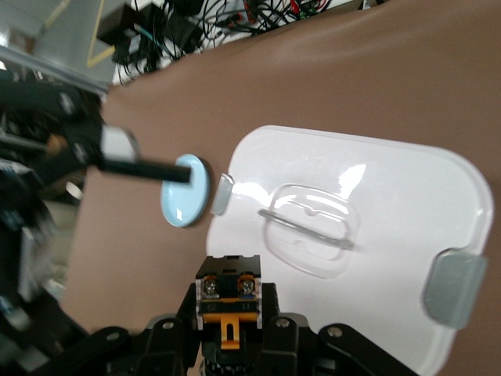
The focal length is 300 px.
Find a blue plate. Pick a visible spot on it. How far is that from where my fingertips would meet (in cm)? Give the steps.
Where the fingertips would meet: pixel (232, 299), depth ~ 16.4 cm
Blue plate: pixel (183, 200), depth ~ 73.5 cm
Ahead = object depth - fingertip depth = 73.5 - 16.4 = 57.1 cm
Right of the fingertips ~ -15.6 cm
Down from the fingertips ~ -3.3 cm
Straight-line distance = sqrt(ahead**2 + right**2 + down**2) = sqrt(57.1**2 + (-15.6)**2 + (-3.3)**2) = 59.3 cm
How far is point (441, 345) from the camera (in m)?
0.25
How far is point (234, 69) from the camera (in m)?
0.74
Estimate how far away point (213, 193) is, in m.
0.69
